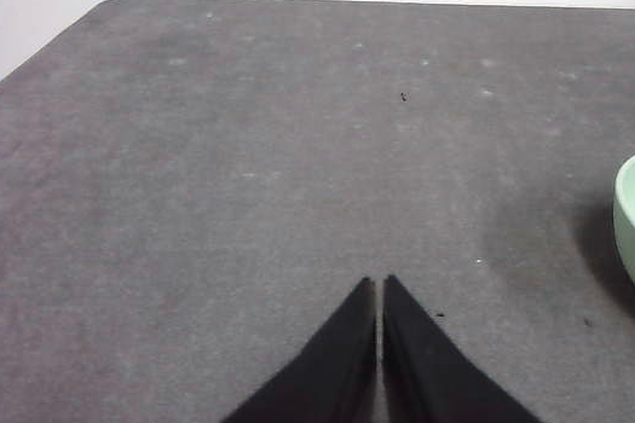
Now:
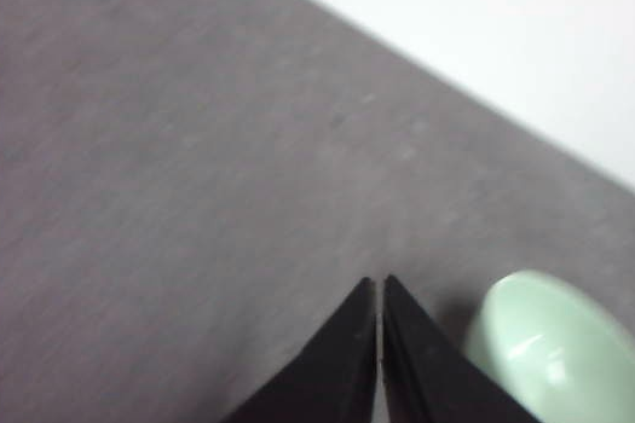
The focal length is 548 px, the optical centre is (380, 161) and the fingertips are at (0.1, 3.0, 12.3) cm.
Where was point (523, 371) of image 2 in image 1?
out of view
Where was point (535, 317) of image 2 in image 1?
out of view
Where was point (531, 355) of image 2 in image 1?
out of view
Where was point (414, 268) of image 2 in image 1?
[536, 195]
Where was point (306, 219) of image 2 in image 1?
[407, 195]
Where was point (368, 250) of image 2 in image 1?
[481, 197]
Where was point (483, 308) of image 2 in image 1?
[613, 201]
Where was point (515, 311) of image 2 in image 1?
out of view
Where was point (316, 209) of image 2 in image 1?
[413, 182]
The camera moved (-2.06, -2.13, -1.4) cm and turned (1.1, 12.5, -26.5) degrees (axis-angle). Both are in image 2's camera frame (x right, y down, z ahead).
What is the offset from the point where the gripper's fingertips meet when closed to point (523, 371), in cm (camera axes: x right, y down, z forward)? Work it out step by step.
In image 1: out of view, so can't triangulate
Estimated depth ~ 34.6 cm
Right of the camera = (x - centre x) * depth / focal length = (523 - 380) * 34.6 / 548 = 9.0 cm
Down from the camera = (y - centre y) * depth / focal length = (371 - 161) * 34.6 / 548 = 13.3 cm
Offset = (right, down, depth) - fingertips = (9.0, 13.3, 34.6) - (0.1, 3.0, 12.3) = (8.9, 10.3, 22.3) cm
Between the fingers? no
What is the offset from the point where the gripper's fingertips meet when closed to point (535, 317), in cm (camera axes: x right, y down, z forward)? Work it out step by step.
In image 1: out of view, so can't triangulate
Estimated depth ~ 35.4 cm
Right of the camera = (x - centre x) * depth / focal length = (535 - 380) * 35.4 / 548 = 10.0 cm
Down from the camera = (y - centre y) * depth / focal length = (317 - 161) * 35.4 / 548 = 10.1 cm
Offset = (right, down, depth) - fingertips = (10.0, 10.1, 35.4) - (0.1, 3.0, 12.3) = (9.9, 7.1, 23.1) cm
Between the fingers? no
